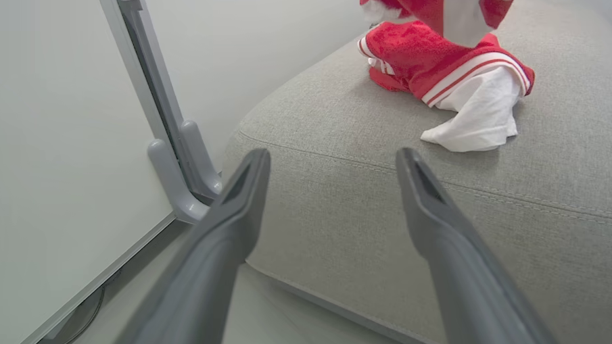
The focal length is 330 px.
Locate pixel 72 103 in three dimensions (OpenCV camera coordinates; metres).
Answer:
(-0.353, -0.104, 0.523)

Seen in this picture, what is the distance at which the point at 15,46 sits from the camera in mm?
446

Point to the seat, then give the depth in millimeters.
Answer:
(552, 205), 257 millimeters

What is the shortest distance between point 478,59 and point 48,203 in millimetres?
617

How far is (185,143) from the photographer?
0.723 meters

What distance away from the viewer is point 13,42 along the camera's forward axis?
0.443 meters

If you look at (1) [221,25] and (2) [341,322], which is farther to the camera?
(1) [221,25]

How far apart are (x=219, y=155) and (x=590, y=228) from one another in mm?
720

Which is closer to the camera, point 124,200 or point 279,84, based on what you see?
point 124,200

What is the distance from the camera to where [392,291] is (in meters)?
0.378

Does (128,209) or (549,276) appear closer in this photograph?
(549,276)

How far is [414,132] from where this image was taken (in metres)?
0.340

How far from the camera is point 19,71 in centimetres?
45.8

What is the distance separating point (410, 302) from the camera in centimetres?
37.1

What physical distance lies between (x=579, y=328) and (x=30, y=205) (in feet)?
2.234

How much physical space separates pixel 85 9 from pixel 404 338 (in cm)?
65.7

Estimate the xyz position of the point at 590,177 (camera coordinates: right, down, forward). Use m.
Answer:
(0.242, 0.006, 0.255)

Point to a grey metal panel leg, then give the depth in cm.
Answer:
(171, 179), 70.8 cm

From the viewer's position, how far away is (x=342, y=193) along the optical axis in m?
0.356
